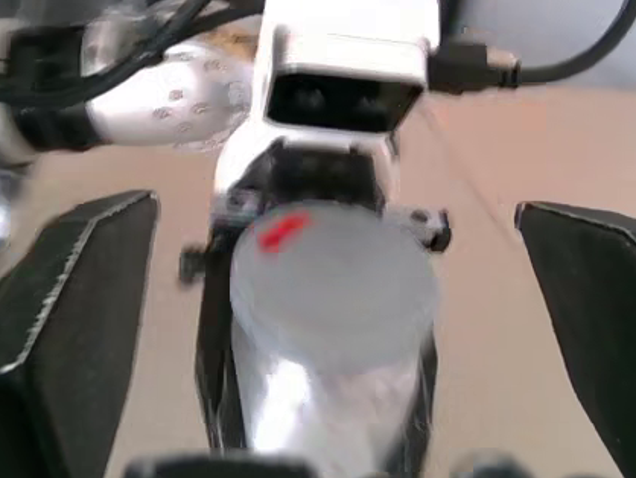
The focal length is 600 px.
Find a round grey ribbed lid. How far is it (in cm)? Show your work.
Pixel: (341, 299)
Edge pixels: (231, 270), (435, 304)
Size in pixels = sqrt((435 - 231)^2 + (304 - 270)^2) = 207 px
True size: about 4.5 cm
Distance from the camera = focal length * true size / size in pixels = 600 * 4.5 / 207 = 13.0 cm
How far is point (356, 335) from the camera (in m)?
0.12
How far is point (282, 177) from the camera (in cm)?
18.4
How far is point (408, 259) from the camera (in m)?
0.14
